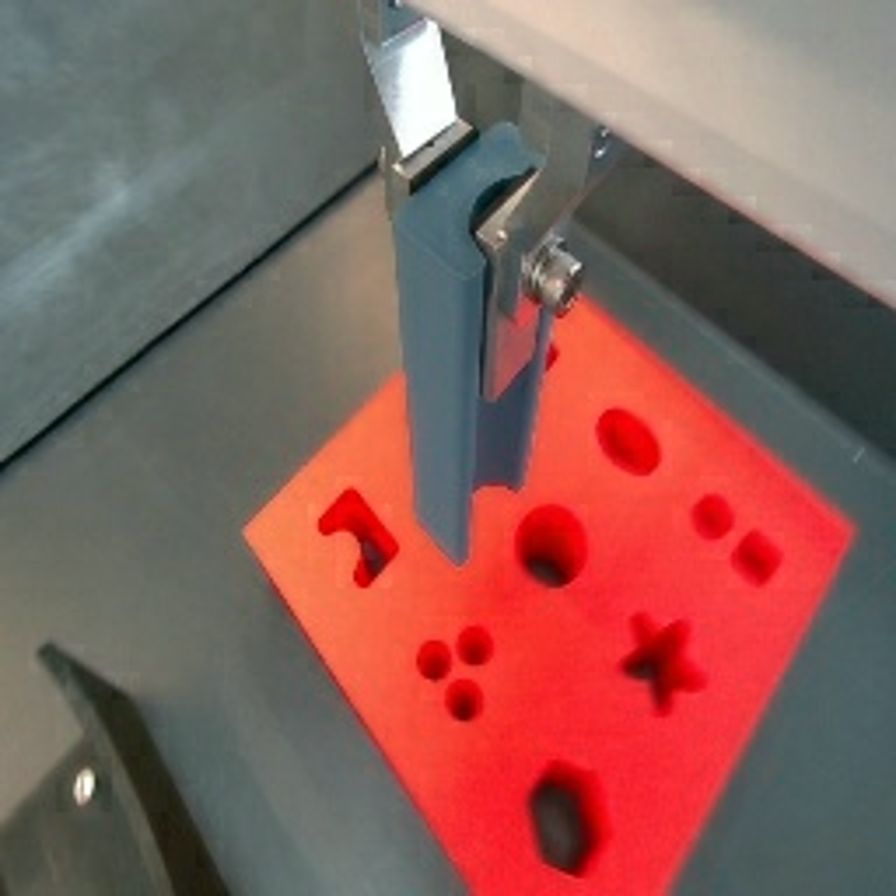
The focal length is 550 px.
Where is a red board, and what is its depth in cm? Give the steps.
Position in the image: (617, 631)
Opposite edges: (395, 767), (734, 428)
Size in pixels = √((734 − 395)² + (767 − 428)²) = 479 px
Actual size ≈ 22.8 cm
Distance = focal length × actual size / size in pixels = 550 × 22.8 / 479 = 26.2 cm
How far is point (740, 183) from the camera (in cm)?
6.6
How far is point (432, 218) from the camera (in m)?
0.119
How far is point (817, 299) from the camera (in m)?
0.337
